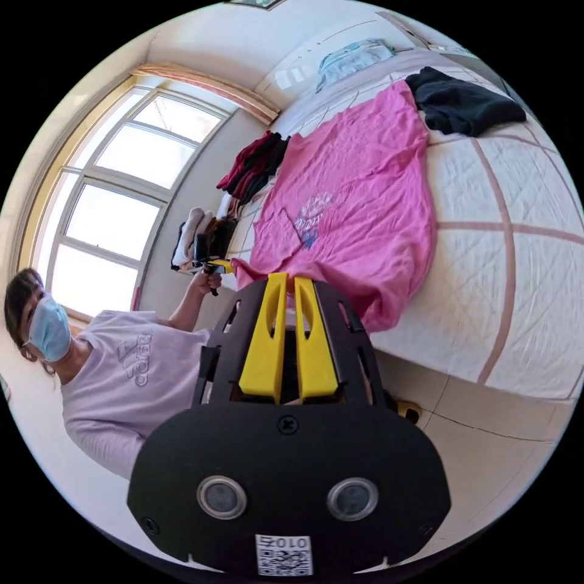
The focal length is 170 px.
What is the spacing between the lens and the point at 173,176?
1300mm

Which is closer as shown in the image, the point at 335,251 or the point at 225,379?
the point at 225,379

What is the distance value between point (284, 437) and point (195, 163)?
2.082m

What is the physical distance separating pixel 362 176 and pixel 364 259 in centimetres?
18.3

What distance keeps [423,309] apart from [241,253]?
0.657 meters

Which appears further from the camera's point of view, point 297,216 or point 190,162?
point 190,162

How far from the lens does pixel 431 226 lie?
6.32 inches

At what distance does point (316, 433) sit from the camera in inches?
1.66

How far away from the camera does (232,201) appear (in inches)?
34.38

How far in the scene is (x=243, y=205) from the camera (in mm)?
891

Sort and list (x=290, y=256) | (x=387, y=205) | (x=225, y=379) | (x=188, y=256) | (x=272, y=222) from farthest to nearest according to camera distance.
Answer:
(x=188, y=256) → (x=272, y=222) → (x=290, y=256) → (x=387, y=205) → (x=225, y=379)

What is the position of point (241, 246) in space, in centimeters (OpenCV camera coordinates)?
(-22.6, -22.0, 70.6)

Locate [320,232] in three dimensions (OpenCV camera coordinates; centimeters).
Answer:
(5.7, -13.1, 32.7)

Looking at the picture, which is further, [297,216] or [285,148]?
[285,148]

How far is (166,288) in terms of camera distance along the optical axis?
4.512ft

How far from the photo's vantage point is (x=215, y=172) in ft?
4.490

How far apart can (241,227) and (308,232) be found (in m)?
0.569

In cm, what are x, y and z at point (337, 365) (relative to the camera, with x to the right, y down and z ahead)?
(1.9, 2.9, 6.6)

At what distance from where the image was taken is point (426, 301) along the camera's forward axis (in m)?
0.164

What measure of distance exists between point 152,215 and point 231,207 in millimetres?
1229

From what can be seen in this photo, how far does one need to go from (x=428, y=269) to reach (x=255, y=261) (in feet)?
1.548

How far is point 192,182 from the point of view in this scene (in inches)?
50.30

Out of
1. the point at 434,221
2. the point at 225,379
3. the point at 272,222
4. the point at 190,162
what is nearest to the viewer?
the point at 225,379
